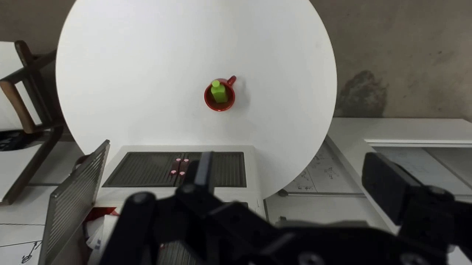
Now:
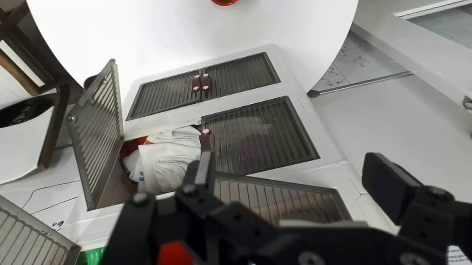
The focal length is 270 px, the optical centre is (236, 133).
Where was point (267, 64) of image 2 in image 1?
[241, 164]
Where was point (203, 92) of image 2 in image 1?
[178, 177]
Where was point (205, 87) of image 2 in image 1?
[181, 172]
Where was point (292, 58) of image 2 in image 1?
[266, 161]
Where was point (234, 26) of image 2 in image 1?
[222, 125]
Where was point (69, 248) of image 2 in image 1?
out of view
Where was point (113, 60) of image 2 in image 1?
[107, 141]
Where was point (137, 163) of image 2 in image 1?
[98, 231]
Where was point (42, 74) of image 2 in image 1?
[43, 114]
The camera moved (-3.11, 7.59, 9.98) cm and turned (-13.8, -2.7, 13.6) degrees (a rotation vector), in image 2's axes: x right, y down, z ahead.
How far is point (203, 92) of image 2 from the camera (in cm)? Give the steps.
Match in image 1: (178, 177)
Lens distortion: small
Corrected for the turn = (178, 177) rotated by (13.8, 2.7, -13.6) degrees = (196, 123)
Parallax in y = 123 - 92 = 31 px
Pixels from centre = 123 - 133 = -10 px
Depth = (focal length · move down - pixels from centre · move ahead) / parallax = (270 · 7.59 - (-10) · 9.98) / 31 = (2049.3 - (-99.8)) / 31 = 2149.1 / 31 = 69.3 cm
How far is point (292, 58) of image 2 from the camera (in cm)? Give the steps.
Match in image 1: (266, 161)
Lens distortion: small
Corrected for the turn = (266, 161) rotated by (13.8, 2.7, -13.6) degrees = (277, 87)
Parallax in y = 87 - 58 = 29 px
Pixels from centre = 87 - 133 = -46 px
Depth = (focal length · move down - pixels from centre · move ahead) / parallax = (270 · 7.59 - (-46) · 9.98) / 29 = (2049.3 - (-459.08)) / 29 = 2508.38 / 29 = 86.5 cm
